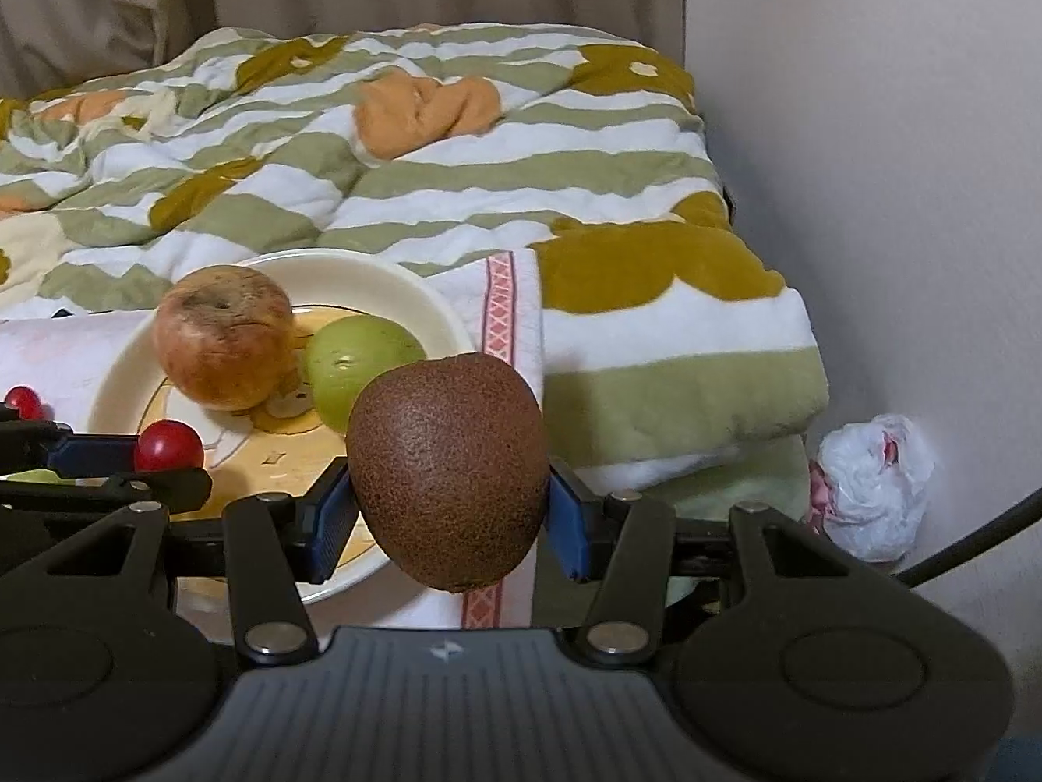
Prompt: i need the depth for the small red tomato located at 165,444
Response: 21.7 centimeters

Prompt: i need the depth for the green apple located at 351,349
Response: 24.4 centimeters

Prompt: i need the depth for the brown kiwi located at 446,455
Response: 11.6 centimeters

Prompt: gripper aperture needed for the brown kiwi located at 446,455?
Response: 4.3 centimeters

